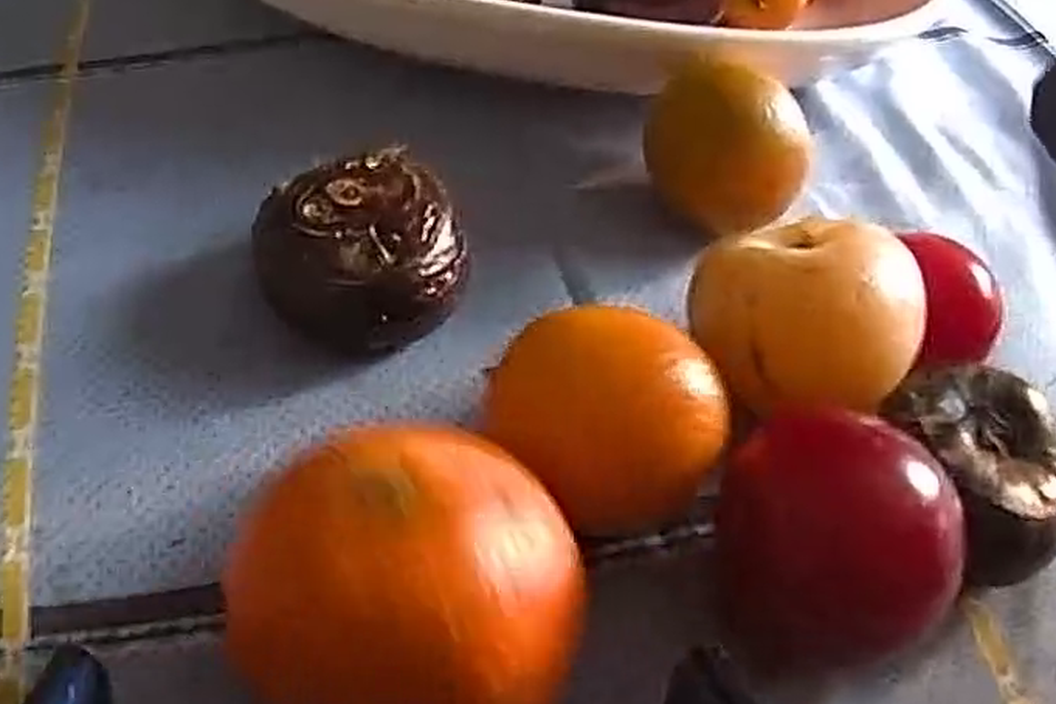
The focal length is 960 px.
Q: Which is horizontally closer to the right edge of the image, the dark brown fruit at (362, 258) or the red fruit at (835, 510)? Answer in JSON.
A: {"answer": "the red fruit"}
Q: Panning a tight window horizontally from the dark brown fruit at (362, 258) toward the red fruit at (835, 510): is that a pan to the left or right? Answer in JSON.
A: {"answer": "right"}
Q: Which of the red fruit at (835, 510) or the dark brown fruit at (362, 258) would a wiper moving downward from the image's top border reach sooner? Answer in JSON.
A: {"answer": "the dark brown fruit"}
